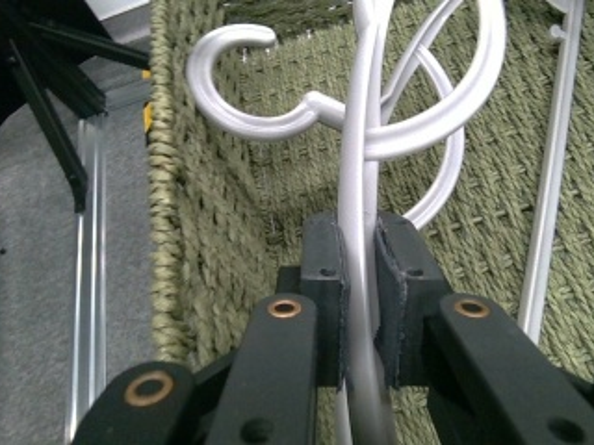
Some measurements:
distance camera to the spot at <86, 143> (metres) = 1.183
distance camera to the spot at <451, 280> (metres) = 0.197
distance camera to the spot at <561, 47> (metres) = 0.234
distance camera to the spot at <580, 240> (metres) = 0.190
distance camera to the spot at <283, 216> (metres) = 0.234
